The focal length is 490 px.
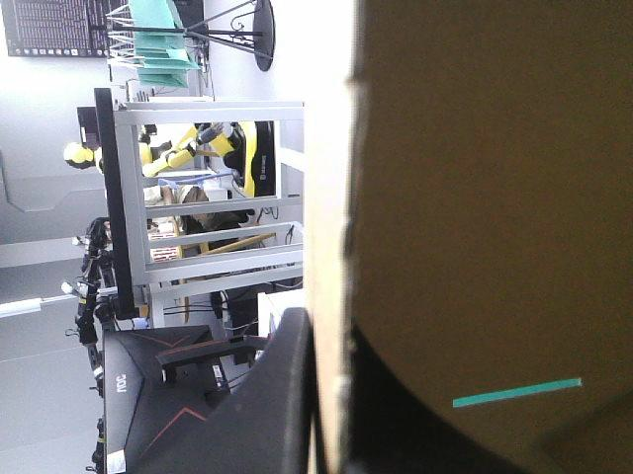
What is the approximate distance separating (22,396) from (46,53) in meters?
2.362

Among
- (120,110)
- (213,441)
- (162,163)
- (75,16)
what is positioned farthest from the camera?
(75,16)

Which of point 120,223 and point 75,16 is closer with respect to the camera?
point 120,223

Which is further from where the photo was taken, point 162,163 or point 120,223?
point 162,163

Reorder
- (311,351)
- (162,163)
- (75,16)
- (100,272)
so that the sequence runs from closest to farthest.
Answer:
(311,351)
(100,272)
(162,163)
(75,16)

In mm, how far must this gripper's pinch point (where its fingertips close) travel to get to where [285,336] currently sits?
24

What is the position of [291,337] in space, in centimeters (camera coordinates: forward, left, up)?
(9.8, 0.4, -2.5)

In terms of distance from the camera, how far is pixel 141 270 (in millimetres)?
1483

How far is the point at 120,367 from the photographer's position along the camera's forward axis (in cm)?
211.5

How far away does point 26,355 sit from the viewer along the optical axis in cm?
340.6

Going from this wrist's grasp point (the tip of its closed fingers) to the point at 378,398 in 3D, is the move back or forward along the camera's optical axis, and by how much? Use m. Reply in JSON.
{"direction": "back", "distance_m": 0.044}

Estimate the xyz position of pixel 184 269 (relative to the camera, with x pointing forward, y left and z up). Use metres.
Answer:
(1.569, 0.410, -0.182)

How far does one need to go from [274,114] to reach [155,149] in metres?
1.289

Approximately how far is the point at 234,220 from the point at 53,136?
73.40 inches

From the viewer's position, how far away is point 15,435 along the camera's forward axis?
2.904m

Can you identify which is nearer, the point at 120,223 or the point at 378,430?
the point at 378,430

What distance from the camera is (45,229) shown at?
396.6cm

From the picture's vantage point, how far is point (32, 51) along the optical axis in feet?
11.674

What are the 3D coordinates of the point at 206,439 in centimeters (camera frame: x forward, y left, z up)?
(6.6, 1.4, -3.0)

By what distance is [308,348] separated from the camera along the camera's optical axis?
9.7 centimetres

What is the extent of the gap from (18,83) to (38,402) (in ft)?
7.309

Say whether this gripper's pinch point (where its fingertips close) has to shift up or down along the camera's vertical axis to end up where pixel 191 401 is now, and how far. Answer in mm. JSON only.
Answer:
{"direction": "down", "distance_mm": 769}

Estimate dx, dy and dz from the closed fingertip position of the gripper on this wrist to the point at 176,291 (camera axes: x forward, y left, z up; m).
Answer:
(1.499, 0.450, -0.231)

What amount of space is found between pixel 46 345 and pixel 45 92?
184.1cm

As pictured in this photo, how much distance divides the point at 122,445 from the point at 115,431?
6.9 cm

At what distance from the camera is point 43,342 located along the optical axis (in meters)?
3.526

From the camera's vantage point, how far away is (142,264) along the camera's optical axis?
1477 millimetres
